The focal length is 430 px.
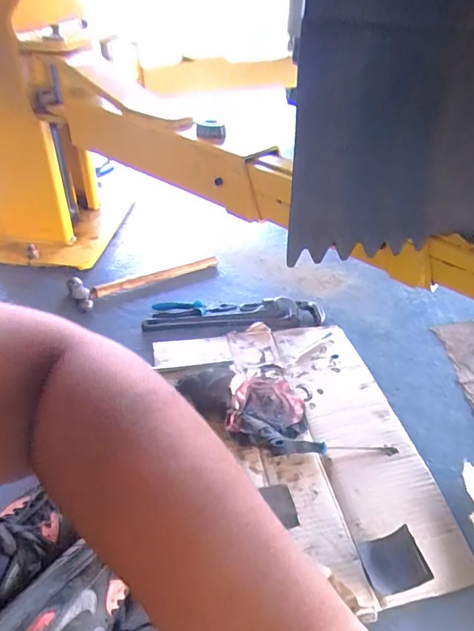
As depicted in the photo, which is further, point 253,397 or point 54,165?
point 54,165

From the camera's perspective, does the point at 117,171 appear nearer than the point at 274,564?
No

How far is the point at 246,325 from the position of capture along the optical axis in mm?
1004

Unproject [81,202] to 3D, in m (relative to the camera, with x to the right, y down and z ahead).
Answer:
(-0.542, -0.396, 1.492)

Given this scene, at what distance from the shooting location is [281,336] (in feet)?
3.239

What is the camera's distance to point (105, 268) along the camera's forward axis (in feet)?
3.899

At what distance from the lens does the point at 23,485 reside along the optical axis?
2.051 ft

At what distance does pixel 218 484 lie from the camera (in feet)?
0.686

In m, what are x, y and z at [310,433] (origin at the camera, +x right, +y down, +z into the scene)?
(0.135, 0.217, 0.788)

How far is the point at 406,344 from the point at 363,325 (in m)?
0.118

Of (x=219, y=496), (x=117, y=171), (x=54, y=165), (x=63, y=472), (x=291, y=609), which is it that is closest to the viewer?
(x=291, y=609)

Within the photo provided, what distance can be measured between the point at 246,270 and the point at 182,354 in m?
0.398

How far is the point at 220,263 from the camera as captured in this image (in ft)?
4.117

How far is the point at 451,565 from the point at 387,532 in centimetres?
9.7

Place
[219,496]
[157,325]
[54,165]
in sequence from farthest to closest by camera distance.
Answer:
[54,165]
[157,325]
[219,496]

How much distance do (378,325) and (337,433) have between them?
1.091ft

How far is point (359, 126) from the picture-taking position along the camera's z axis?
46.4cm

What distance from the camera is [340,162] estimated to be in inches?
18.68

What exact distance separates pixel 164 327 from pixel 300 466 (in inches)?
18.25

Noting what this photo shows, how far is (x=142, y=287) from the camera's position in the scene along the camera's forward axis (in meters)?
1.103

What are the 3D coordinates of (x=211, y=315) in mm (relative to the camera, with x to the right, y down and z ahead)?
(-62, -1, 1034)

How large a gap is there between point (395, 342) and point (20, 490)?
2.694ft
